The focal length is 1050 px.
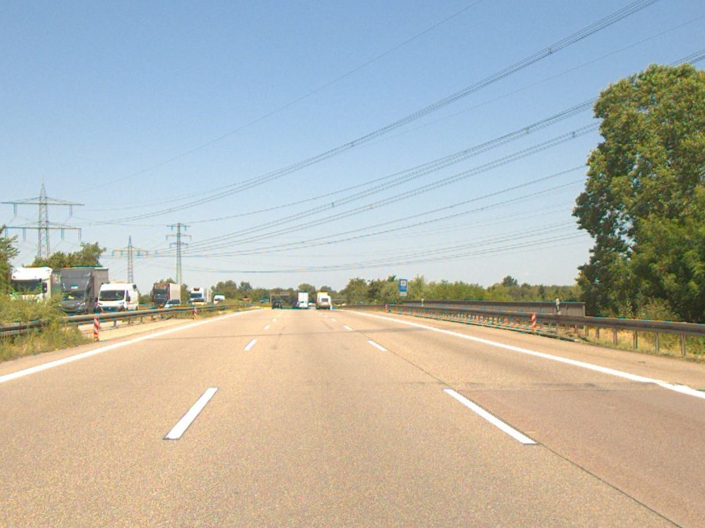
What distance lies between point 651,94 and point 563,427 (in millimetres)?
49758

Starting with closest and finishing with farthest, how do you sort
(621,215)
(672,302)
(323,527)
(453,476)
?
(323,527) < (453,476) < (672,302) < (621,215)

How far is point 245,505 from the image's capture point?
25.5ft

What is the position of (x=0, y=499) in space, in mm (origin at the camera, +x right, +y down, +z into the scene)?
(-2589, 1658, 7669)

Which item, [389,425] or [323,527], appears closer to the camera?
[323,527]

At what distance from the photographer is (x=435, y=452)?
1040cm

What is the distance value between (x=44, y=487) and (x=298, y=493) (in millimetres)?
2047

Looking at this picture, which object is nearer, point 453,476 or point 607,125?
point 453,476

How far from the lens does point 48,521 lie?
7.00 m

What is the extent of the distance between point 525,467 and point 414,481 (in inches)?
50.1

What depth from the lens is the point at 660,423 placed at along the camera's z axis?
502 inches

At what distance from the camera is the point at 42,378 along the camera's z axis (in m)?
18.9

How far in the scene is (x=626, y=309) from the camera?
3865cm

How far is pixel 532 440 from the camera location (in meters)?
11.3

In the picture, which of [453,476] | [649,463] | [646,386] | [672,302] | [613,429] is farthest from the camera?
[672,302]

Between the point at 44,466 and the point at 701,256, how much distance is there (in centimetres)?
3267

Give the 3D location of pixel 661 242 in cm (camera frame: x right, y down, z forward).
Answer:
(1176, -79, 4061)

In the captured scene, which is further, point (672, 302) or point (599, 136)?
point (599, 136)

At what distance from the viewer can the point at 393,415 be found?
13.7 metres

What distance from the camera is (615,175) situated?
5776cm

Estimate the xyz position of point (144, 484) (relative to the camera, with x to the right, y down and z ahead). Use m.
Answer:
(-1.70, 1.72, 8.55)

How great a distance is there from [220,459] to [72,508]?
244 cm

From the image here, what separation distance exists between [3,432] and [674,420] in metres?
7.98
